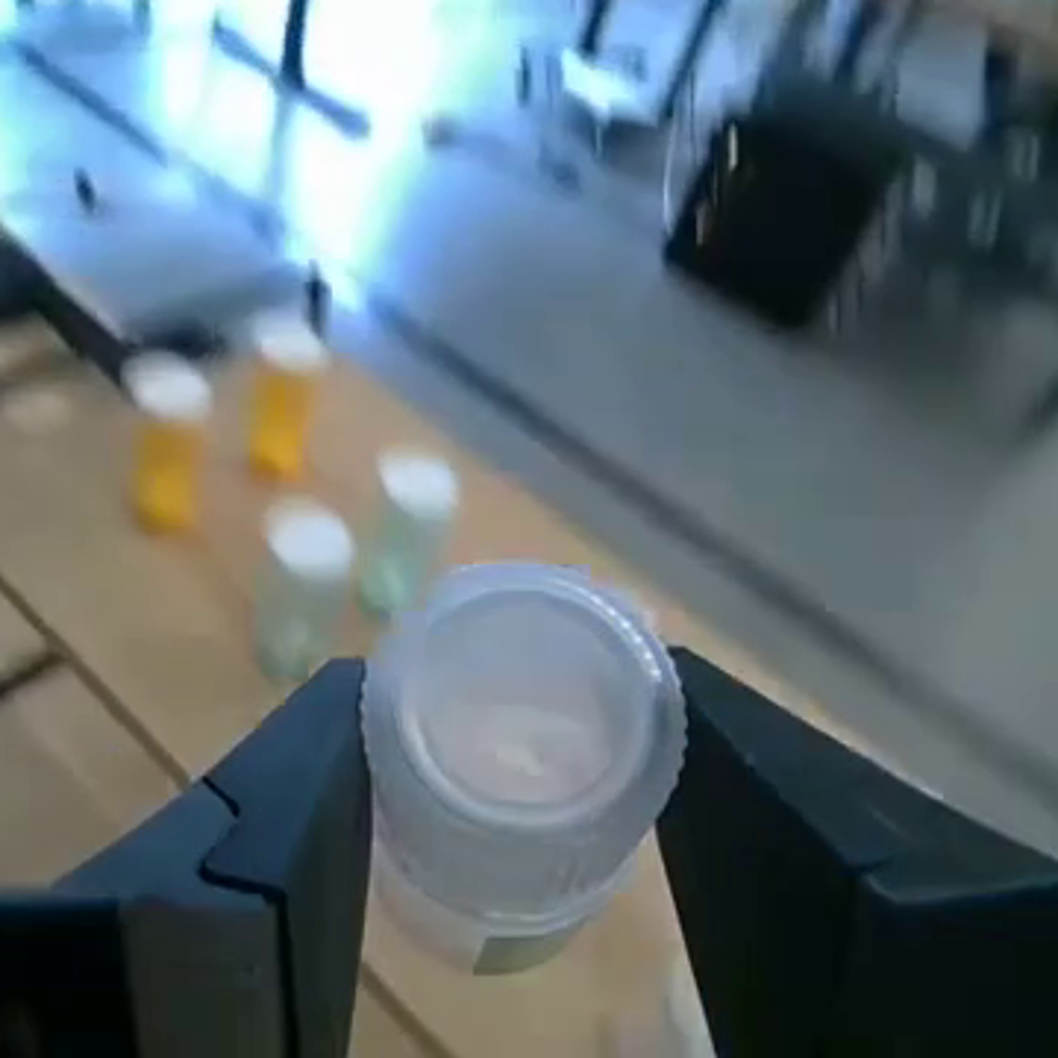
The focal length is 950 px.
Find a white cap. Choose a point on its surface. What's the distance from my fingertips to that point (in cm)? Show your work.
Where the fingertips would meet: at (514, 693), depth ≈ 10.9 cm
White cap: at (171, 392), depth ≈ 32.5 cm
Ahead = object depth - fingertip depth = 32.5 - 10.9 = 21.6 cm
Right of the fingertips ≈ -9.6 cm
Down from the fingertips ≈ -6.6 cm
Straight-line distance = sqrt(ahead^2 + right^2 + down^2) = sqrt(21.6^2 + (-9.6)^2 + (-6.6)^2) = 24.5 cm
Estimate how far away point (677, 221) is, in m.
2.89
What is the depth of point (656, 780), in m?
0.09
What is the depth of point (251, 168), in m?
2.77
